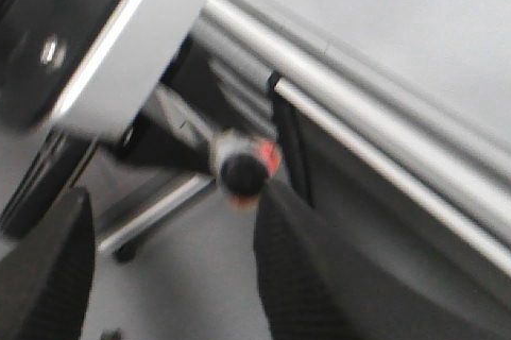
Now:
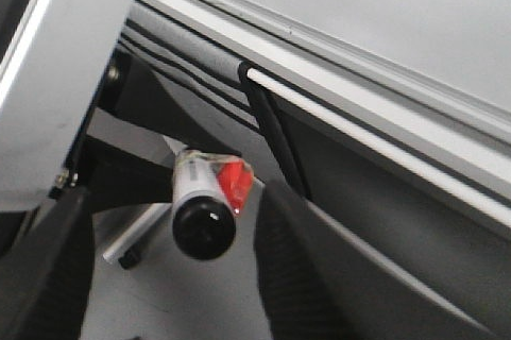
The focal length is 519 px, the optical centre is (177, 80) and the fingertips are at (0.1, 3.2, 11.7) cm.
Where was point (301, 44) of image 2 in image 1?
[332, 63]
